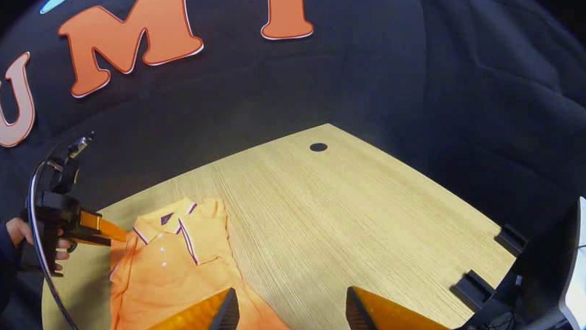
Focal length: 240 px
Prompt: From where the camera is, is pixel [408, 46] the more distant one compared to pixel [281, 326]? Return a boolean.
Response: True

Prompt: From where the camera is, is pixel [235, 160] the more distant one compared to pixel [384, 183]? Return a boolean.
Response: True

Prompt: From where the camera is, is pixel [426, 228] the more distant one compared to pixel [181, 59]? Return a boolean.
Response: False

Prompt: In this image, is pixel [193, 238] over 20 cm away from the camera? Return a boolean.
Response: True

Prompt: From pixel [426, 228], how far is pixel [181, 59] in cm? Answer in a sentence.
Response: I'd say 66.9 cm.

